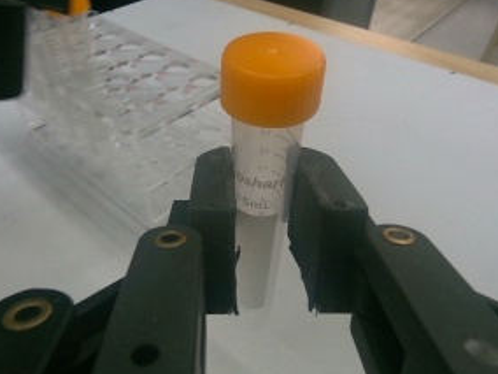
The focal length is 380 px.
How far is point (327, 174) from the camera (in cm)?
8.2
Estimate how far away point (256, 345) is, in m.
0.182
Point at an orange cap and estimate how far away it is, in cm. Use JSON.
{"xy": [272, 60], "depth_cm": 6.5}
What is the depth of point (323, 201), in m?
0.072
